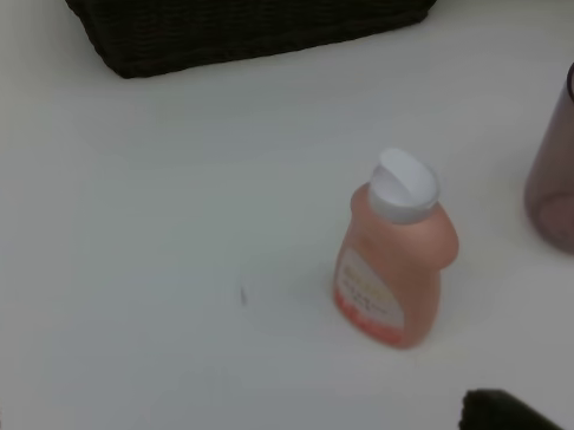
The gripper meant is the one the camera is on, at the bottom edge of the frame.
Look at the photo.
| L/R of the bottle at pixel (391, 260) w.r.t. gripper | right |
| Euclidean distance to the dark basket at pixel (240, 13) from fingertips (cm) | 38.0 |
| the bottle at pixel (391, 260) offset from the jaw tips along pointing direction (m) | 0.184 |
